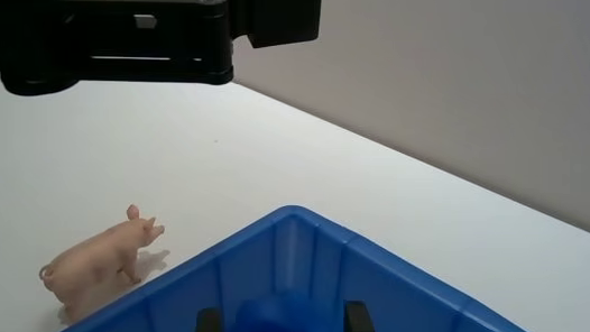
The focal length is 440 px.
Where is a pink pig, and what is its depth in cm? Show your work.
Position in the image: (98, 266)
Opposite edges: (58, 297), (160, 226)
Size in the image = sqrt((160 - 58)**2 + (297 - 226)**2) = 124 px
Physical size ~ 8.7 cm
Depth = focal length * physical size / size in the image = 440 * 8.7 / 124 = 30.9 cm
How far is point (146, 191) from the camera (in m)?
0.438
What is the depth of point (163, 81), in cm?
10.1
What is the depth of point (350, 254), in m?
0.267
